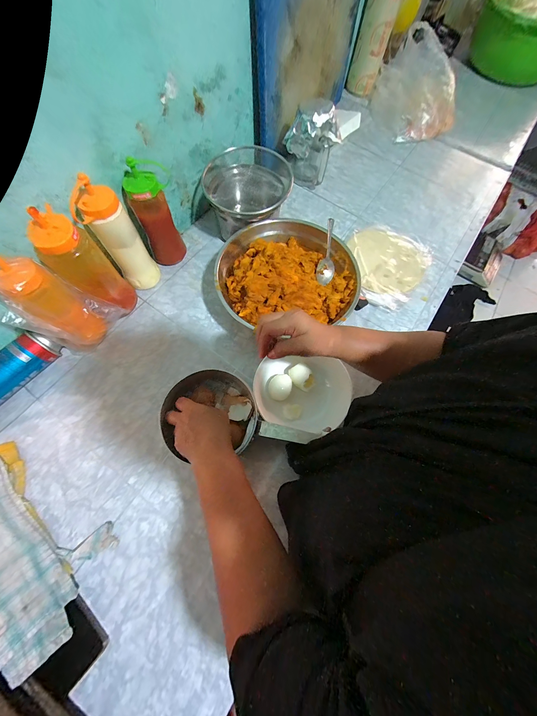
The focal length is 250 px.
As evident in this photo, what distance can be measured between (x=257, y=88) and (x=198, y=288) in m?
0.468

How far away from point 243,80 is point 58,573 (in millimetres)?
966

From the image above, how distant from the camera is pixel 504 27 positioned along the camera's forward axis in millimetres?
843

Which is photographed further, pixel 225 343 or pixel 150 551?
pixel 225 343

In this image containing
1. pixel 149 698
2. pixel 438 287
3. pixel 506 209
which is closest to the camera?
pixel 149 698

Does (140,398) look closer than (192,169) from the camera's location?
Yes

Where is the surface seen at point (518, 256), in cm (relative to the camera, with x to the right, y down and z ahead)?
(162.7, -66.2, 161.2)

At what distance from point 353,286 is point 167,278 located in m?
0.419

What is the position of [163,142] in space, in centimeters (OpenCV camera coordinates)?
(-20.4, -41.7, 47.9)

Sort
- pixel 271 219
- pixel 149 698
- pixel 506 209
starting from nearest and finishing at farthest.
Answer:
pixel 149 698
pixel 271 219
pixel 506 209

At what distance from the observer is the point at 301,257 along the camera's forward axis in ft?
1.772

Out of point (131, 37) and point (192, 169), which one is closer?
point (131, 37)

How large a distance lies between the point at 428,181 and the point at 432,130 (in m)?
0.210

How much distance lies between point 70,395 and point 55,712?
41.7cm

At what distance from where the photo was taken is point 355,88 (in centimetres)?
88.5

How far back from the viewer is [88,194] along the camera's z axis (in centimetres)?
39.1

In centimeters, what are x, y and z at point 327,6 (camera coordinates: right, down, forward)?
(14.0, -83.8, 59.0)

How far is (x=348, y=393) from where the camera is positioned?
1.481 ft

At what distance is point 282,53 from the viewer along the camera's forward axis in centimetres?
54.6

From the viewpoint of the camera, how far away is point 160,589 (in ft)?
1.223

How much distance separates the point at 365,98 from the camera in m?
0.884

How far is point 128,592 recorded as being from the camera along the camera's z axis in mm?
370

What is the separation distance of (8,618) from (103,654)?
0.134 meters
